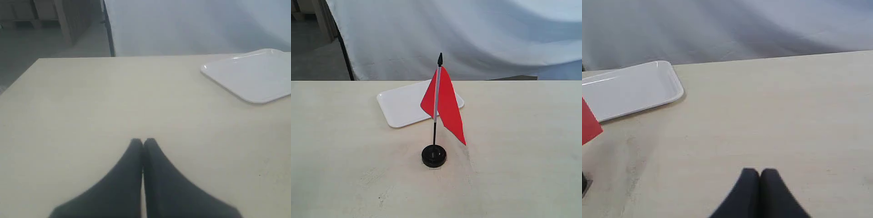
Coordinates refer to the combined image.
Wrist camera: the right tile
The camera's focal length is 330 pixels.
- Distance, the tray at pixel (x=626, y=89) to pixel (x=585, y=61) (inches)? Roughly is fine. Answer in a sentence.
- The distance from the tray at pixel (x=626, y=89) to pixel (x=585, y=61) is 31 inches.
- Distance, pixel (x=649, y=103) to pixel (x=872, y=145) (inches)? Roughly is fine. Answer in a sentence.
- The distance from pixel (x=649, y=103) to pixel (x=872, y=145) is 14 inches.
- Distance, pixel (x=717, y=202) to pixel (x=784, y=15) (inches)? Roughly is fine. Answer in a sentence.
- The distance from pixel (x=717, y=202) to pixel (x=784, y=15) is 34 inches.
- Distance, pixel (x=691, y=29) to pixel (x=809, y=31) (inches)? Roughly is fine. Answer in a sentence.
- The distance from pixel (x=691, y=29) to pixel (x=809, y=31) is 16 inches.
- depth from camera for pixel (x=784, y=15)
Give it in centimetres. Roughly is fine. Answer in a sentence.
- The estimated depth of pixel (x=784, y=15) from the camera is 108 centimetres.
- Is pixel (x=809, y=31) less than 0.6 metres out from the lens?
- No.
